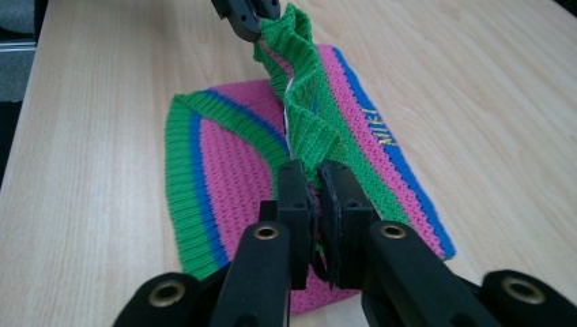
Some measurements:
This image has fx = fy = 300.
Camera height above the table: 16.8 cm
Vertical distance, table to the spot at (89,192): 0.0 cm
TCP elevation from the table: 7.1 cm
